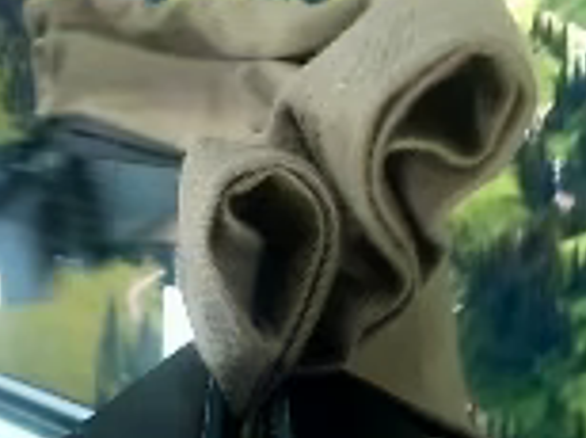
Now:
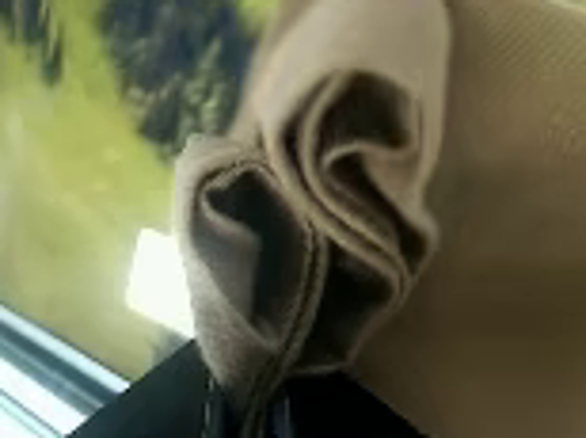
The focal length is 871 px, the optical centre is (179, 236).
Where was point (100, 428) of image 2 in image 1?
on the gripper
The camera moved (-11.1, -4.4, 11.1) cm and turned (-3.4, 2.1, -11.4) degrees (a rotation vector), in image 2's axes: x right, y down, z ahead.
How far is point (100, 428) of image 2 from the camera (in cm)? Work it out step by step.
Match in image 1: it moves with the camera, so can't triangulate
Estimated depth ≈ 12.6 cm
